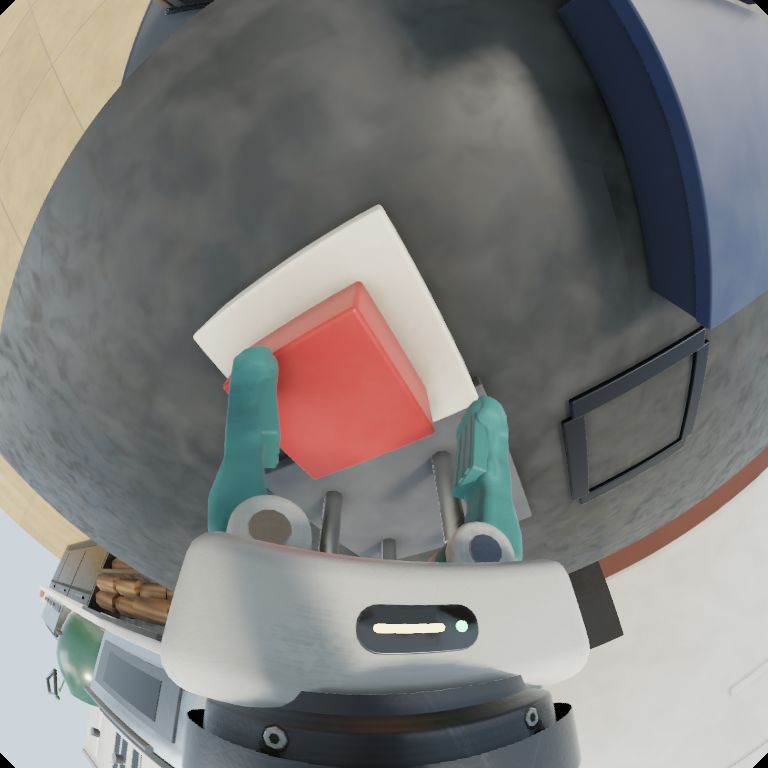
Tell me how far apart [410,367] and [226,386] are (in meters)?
0.08

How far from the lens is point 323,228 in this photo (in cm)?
15.5

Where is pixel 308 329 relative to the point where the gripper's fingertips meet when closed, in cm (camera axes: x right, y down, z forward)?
(-2.3, -2.3, -1.3)

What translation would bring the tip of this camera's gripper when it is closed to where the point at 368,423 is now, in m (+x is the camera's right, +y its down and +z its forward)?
(-0.002, 0.012, 0.008)

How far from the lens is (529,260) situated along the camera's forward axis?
165mm

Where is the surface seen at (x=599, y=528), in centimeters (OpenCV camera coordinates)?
(32.1, 21.5, 36.9)

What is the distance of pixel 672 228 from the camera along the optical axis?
0.381 feet

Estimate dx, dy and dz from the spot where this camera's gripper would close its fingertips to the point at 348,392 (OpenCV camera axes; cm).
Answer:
(-1.0, -0.1, -0.1)

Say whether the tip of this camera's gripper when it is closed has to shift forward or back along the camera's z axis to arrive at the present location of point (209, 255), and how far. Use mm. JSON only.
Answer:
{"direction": "forward", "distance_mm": 36}

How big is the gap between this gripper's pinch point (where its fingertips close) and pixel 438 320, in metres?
0.05

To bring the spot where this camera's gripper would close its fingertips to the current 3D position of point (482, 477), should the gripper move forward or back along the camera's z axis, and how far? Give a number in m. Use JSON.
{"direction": "back", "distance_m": 0.030}

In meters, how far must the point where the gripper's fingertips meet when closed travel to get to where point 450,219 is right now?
0.10

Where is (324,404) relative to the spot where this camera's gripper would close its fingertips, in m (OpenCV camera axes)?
(-0.019, 0.004, 0.002)

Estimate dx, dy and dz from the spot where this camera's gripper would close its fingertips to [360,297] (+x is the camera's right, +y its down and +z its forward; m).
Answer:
(-0.005, -0.035, -0.009)

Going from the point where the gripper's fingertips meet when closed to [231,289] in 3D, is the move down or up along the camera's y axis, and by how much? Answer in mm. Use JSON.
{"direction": "up", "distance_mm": 61}

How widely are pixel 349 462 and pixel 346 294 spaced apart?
0.07 meters

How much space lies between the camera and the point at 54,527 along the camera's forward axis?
2.38 metres

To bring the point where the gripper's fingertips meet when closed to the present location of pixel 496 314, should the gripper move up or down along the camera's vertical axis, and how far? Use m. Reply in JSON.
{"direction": "up", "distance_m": 0.046}

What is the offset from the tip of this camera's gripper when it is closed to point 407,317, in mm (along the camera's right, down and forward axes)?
(14, -33, 16)
